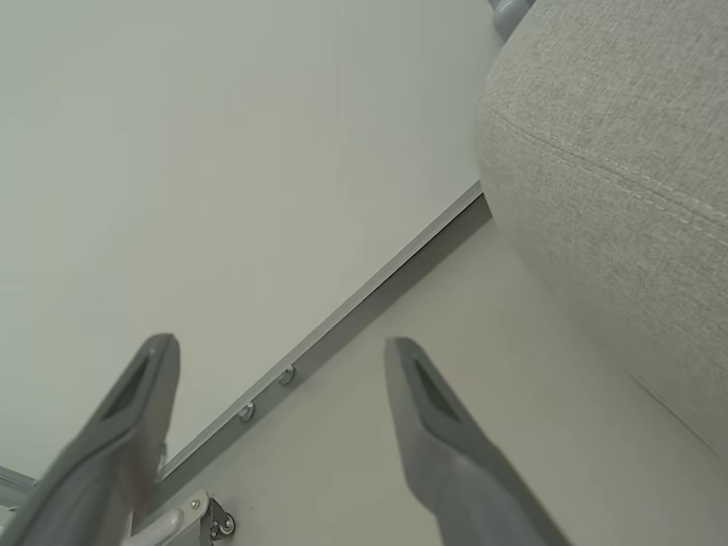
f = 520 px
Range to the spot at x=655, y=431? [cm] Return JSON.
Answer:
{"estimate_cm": 50}
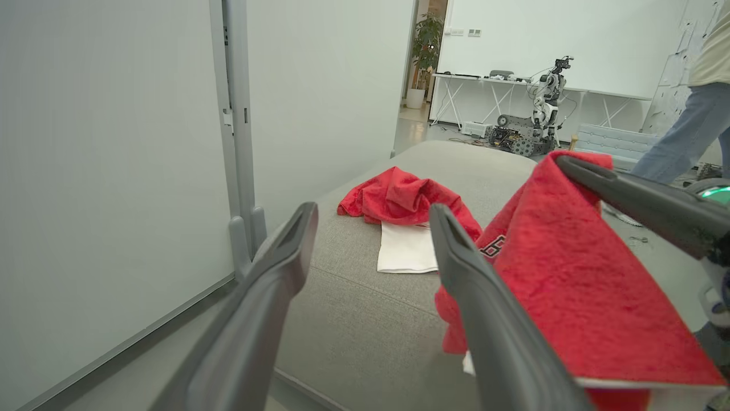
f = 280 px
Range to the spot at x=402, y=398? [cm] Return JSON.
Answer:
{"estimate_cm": 35}
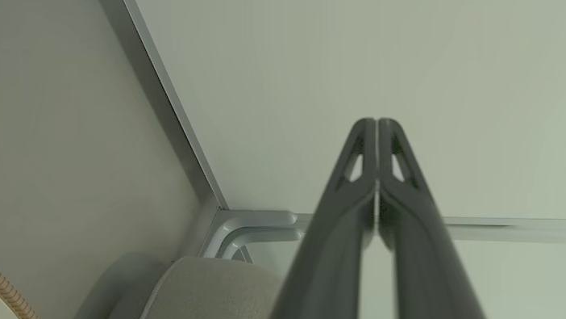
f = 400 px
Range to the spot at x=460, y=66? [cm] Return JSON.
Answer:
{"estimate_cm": 55}
